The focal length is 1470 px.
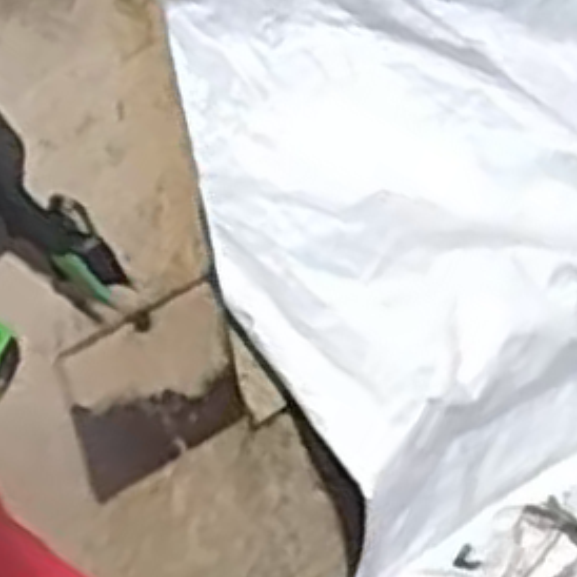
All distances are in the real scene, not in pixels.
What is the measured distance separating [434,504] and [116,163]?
420mm

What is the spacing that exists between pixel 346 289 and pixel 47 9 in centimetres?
33.5

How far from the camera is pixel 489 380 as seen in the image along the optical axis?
105.3 centimetres

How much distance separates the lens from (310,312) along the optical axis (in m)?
1.04

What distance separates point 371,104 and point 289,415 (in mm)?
245

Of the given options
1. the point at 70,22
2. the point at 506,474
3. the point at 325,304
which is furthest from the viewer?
the point at 506,474

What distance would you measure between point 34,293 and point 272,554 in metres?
0.31

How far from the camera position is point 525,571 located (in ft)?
3.86

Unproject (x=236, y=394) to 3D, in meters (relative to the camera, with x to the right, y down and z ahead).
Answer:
(-0.034, 0.071, 0.993)

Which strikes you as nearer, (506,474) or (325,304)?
(325,304)

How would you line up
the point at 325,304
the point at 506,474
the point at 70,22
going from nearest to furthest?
the point at 70,22 → the point at 325,304 → the point at 506,474

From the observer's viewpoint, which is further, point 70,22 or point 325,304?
point 325,304

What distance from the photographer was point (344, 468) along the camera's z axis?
38.90 inches

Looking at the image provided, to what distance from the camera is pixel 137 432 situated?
95.6 centimetres

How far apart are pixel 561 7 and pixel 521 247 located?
28.1 cm

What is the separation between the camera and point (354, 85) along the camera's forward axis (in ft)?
3.61

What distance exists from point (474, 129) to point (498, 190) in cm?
5.0

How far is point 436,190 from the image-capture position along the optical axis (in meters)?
1.10

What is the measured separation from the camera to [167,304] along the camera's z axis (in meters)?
0.93

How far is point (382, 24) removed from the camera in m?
1.13

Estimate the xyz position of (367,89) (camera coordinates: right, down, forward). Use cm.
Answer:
(6.0, -15.0, 110.1)

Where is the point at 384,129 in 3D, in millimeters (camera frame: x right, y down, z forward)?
(72, -120, 1103)
